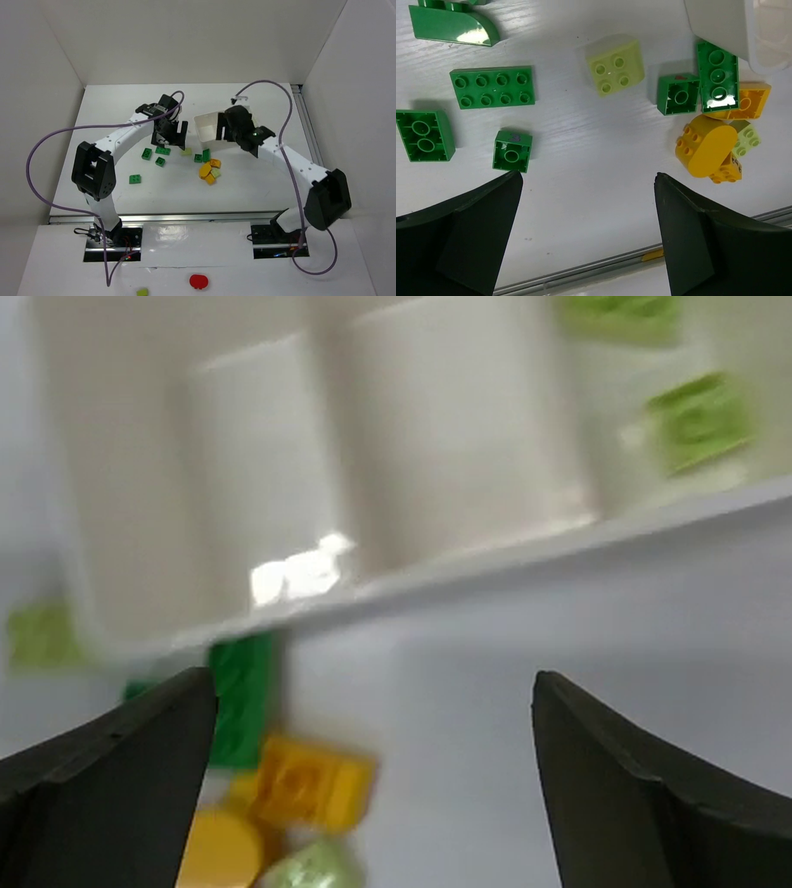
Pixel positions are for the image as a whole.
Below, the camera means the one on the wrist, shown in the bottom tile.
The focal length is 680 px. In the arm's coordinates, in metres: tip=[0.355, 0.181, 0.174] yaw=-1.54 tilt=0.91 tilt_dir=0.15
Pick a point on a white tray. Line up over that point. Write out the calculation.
White tray: pixel (468, 560)
Spot straight below the gripper: (440, 653)
Offset right in the picture ≈ 0.018 m
Offset up in the picture ≈ 0.033 m
Picture right, in the arm's axes = (cos(yaw), sin(yaw)) = (cos(-1.54), sin(-1.54)) = (0.031, -1.000)
Picture up, in the arm's axes = (-sin(yaw), cos(yaw)) = (1.000, 0.031)
Move = offset right * picture right + offset up * picture up = 0.018 * (0.031, -1.000) + 0.033 * (1.000, 0.031) = (0.034, -0.017) m
Target = tip + move = (0.355, 0.181) + (0.034, -0.017) = (0.389, 0.164) m
Distance to move = sqrt(0.034^2 + (-0.017)^2) = 0.038 m
Lined up before the move (within 0.02 m)? 0.038 >= 0.02, so no
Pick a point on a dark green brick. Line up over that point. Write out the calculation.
Dark green brick: pixel (241, 698)
Spot straight below the gripper: (440, 653)
Offset right in the picture ≈ -0.084 m
Offset up in the picture ≈ -0.019 m
Picture right, in the arm's axes = (cos(yaw), sin(yaw)) = (cos(-1.54), sin(-1.54)) = (0.031, -1.000)
Picture up, in the arm's axes = (-sin(yaw), cos(yaw)) = (1.000, 0.031)
Move = offset right * picture right + offset up * picture up = -0.084 * (0.031, -1.000) + (-0.019) * (1.000, 0.031) = (-0.022, 0.083) m
Target = tip + move = (0.355, 0.181) + (-0.022, 0.083) = (0.333, 0.264) m
Distance to move = sqrt((-0.022)^2 + 0.083^2) = 0.086 m
Lined up before the move (within 0.02 m)? 0.086 >= 0.02, so no
